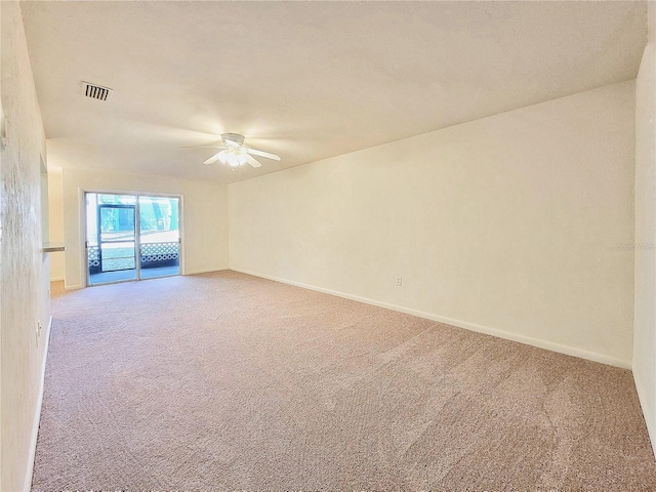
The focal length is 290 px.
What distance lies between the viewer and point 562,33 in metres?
1.75

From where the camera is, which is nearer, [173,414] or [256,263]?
[173,414]

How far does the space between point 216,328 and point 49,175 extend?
5.85 metres

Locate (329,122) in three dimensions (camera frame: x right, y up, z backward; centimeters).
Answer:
(2, 137, -321)

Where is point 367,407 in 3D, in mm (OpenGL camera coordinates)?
(264, -1078, -1939)

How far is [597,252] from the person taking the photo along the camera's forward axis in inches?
98.7

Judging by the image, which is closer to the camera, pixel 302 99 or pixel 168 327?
pixel 302 99

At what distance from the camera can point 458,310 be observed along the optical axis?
3.44 metres

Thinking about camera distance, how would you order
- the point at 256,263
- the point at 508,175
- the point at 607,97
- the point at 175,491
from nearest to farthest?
the point at 175,491
the point at 607,97
the point at 508,175
the point at 256,263

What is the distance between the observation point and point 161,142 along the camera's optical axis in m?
3.88

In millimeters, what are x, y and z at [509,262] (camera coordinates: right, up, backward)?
(1886, -175, -3010)

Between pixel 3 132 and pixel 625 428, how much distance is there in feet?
11.0

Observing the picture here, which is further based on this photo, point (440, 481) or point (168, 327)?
point (168, 327)

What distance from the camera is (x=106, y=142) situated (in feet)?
12.7

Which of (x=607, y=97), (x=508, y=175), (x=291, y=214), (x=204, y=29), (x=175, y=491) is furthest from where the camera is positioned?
(x=291, y=214)

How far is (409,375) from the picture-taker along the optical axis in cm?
235

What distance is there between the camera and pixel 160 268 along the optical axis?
26.0 ft

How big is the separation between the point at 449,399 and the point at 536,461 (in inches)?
22.9

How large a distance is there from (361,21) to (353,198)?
2.99 meters

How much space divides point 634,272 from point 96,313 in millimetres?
5917

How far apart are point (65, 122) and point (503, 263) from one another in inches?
193

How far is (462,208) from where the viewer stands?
10.9 feet

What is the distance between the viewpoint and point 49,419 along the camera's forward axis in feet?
5.93
